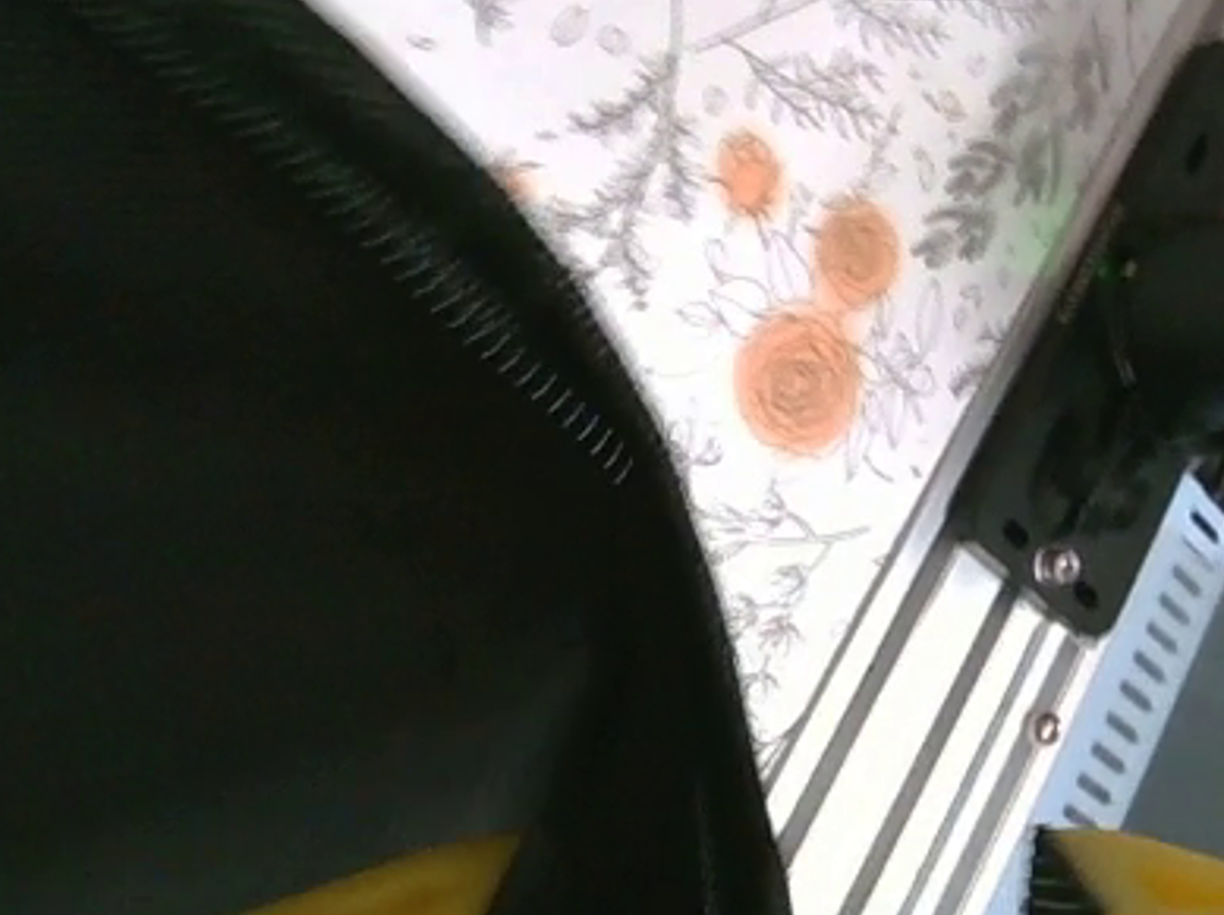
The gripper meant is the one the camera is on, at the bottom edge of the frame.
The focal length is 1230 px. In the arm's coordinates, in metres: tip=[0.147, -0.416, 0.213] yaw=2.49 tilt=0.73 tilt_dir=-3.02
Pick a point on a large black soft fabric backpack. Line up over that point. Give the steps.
Large black soft fabric backpack: pixel (224, 542)
Going straight down, the gripper lands at: (296, 643)
Offset right in the picture ≈ -0.014 m
Offset up in the picture ≈ 0.021 m
Picture right, in the arm's axes = (cos(yaw), sin(yaw)) = (cos(2.49), sin(2.49)) = (-0.795, 0.606)
Picture up, in the arm's axes = (-sin(yaw), cos(yaw)) = (-0.606, -0.795)
Move = offset right × picture right + offset up × picture up = -0.014 × (-0.795, 0.606) + 0.021 × (-0.606, -0.795) = (-0.002, -0.025) m
New position = tip + move = (0.147, -0.416) + (-0.002, -0.025) = (0.145, -0.441) m
Length of the move = √((-0.002)² + (-0.025)²) = 0.025 m
Lined up before the move (within 0.02 m)? 0.025 ≥ 0.02, so no
